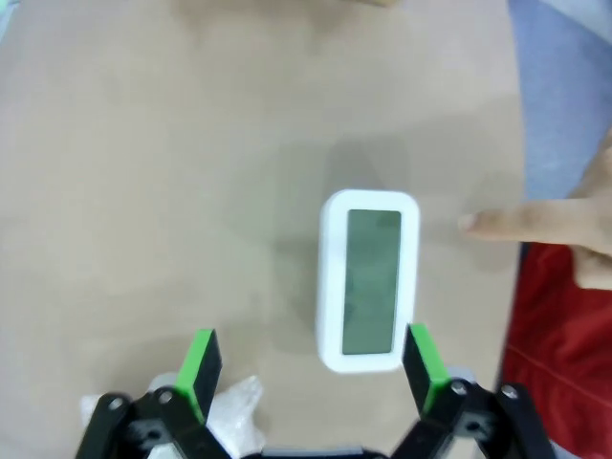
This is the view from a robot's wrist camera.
In camera coordinates, the point at (x=426, y=285) has a depth of 11.8 in.
By my estimate, the point at (x=139, y=35) is 10.4 in from the camera.
From the viewpoint of this photo, the point at (x=326, y=195) is 11.4 in away.
From the viewpoint of this photo, the point at (x=382, y=324) is 9.8 in away.
